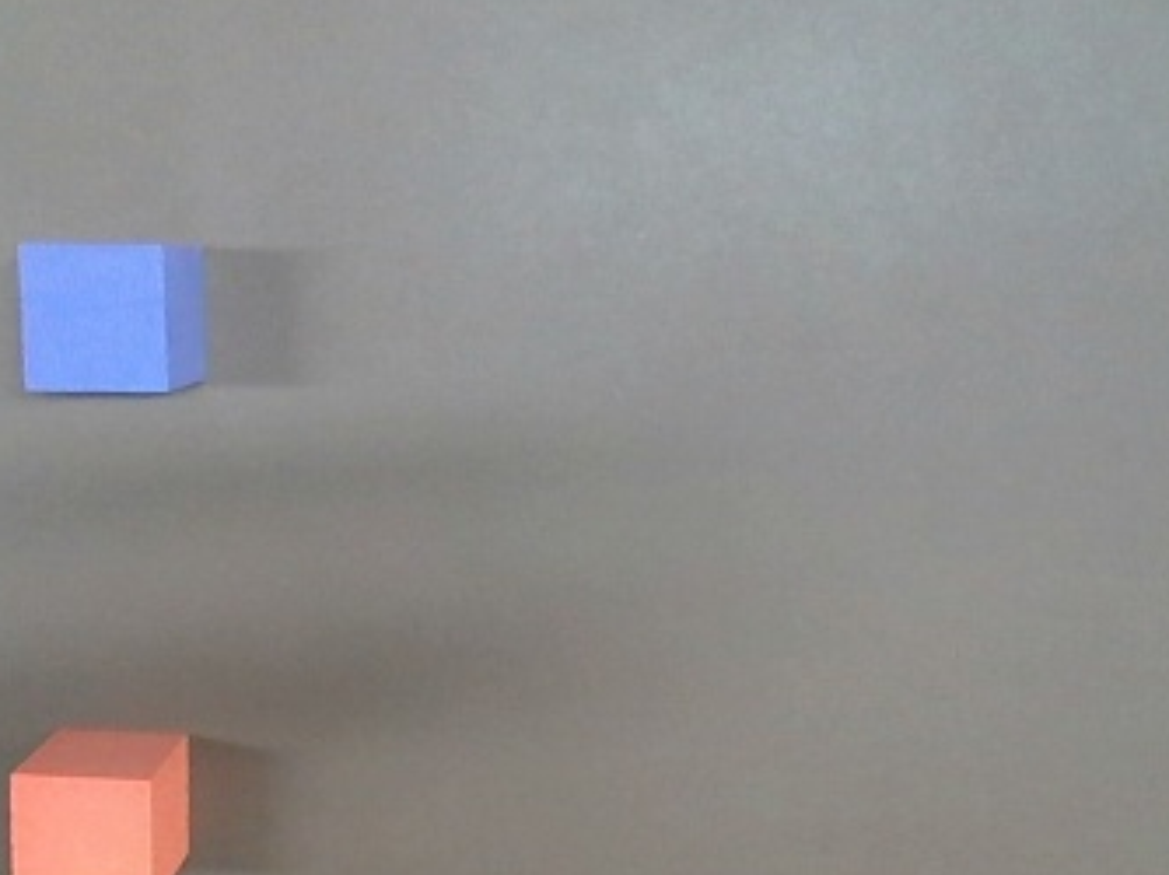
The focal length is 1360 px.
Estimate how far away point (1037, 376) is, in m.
0.604
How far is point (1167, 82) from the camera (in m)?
0.581
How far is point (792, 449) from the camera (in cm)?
61.3
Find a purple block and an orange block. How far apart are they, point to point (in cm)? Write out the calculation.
Purple block: at (110, 316), depth ≈ 54.7 cm
Orange block: at (103, 820), depth ≈ 58.4 cm
Difference in the image plane ≈ 21.4 cm
Depth difference = 58.4 − 54.7 = 3.7 cm
Distance = √(difference in the image plane² + depth difference²) = √(21.4² + 3.7²) = 21.7 cm
